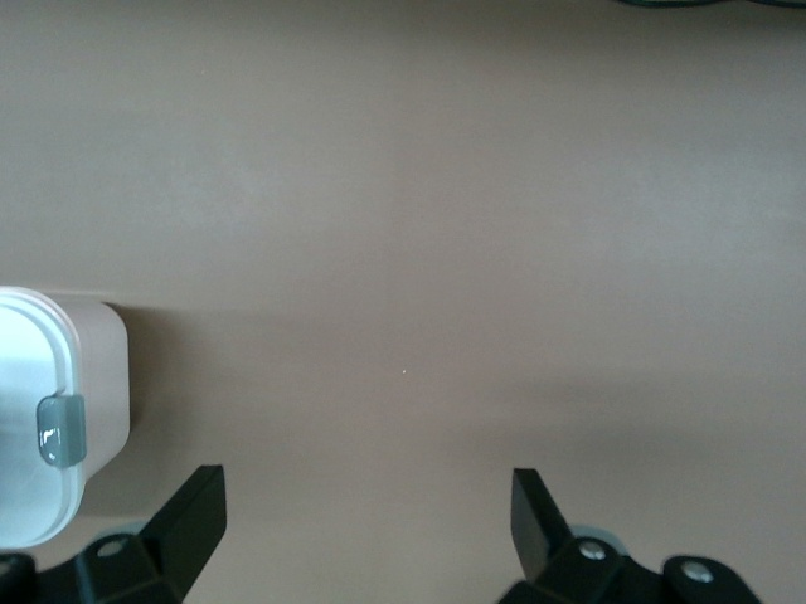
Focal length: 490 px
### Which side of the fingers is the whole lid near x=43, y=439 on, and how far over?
left by 314 mm

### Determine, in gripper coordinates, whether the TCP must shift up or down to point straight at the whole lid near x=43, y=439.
down

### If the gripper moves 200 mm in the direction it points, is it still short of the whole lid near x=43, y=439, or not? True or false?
true

